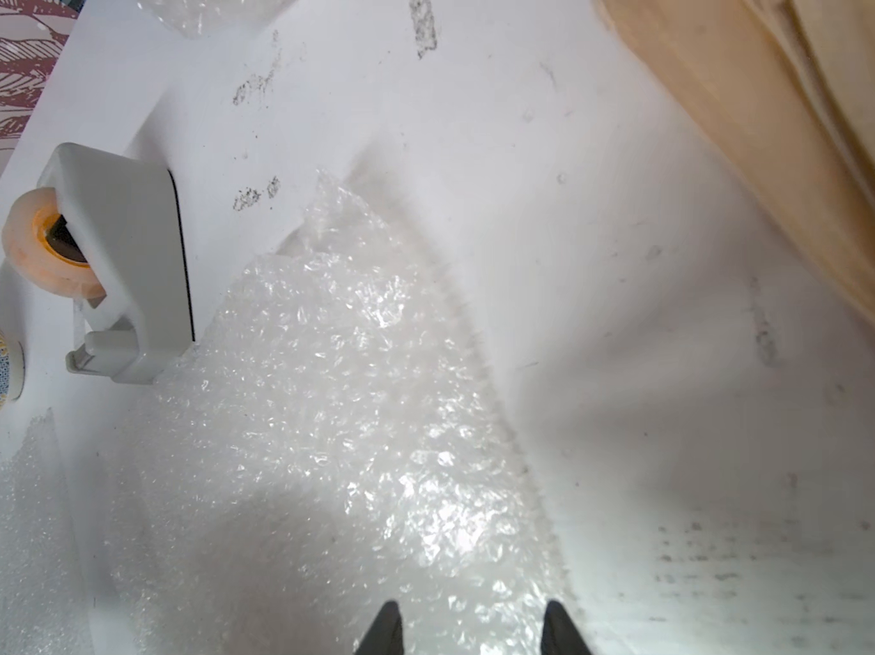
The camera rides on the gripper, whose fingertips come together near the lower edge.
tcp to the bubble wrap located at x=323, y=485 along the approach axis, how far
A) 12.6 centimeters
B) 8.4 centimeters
B
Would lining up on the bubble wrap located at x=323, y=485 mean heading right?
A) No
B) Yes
A
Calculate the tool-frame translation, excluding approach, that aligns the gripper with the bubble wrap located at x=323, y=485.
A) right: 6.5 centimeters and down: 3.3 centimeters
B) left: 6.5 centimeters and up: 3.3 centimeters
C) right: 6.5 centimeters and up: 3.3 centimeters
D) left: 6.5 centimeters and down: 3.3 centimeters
D
